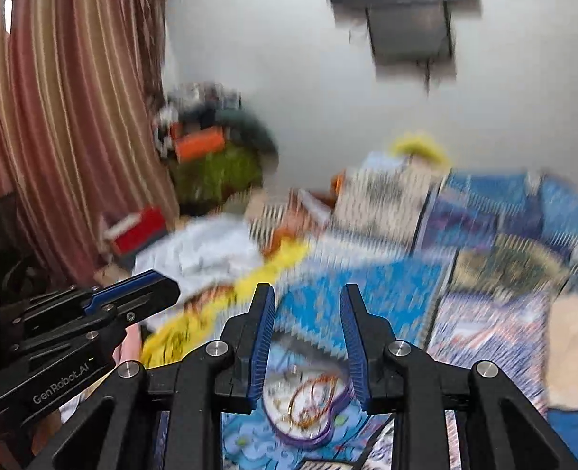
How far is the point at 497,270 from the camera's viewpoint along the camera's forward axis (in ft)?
1.371

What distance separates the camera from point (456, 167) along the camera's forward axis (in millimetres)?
1322

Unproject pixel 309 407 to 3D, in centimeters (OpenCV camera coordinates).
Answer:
(2.0, 18.4, 27.3)

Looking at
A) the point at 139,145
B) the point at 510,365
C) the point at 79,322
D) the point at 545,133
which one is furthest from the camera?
the point at 139,145

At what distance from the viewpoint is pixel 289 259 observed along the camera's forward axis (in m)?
0.682

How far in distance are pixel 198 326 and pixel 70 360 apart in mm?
617

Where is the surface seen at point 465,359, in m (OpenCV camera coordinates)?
(0.198, 0.144, 0.266)

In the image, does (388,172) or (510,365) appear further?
(388,172)

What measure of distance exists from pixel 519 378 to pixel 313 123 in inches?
64.03

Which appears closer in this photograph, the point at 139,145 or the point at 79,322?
the point at 79,322

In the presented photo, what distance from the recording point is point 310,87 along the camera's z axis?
150.5 cm

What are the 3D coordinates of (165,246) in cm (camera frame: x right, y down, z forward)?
(-41.6, 4.1, 92.3)

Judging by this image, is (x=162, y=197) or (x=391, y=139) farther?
(x=162, y=197)

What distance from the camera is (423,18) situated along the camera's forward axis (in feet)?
3.103

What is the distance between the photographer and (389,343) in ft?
0.270

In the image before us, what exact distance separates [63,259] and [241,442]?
1643 mm

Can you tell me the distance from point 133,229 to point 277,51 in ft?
4.114

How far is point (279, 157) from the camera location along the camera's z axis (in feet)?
6.121

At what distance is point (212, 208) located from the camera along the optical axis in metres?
1.692

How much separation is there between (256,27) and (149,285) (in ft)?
5.955

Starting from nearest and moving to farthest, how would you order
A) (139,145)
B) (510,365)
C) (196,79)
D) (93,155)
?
(510,365) < (93,155) < (139,145) < (196,79)

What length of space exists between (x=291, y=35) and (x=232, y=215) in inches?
42.61

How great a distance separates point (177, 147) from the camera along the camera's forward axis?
1.478m
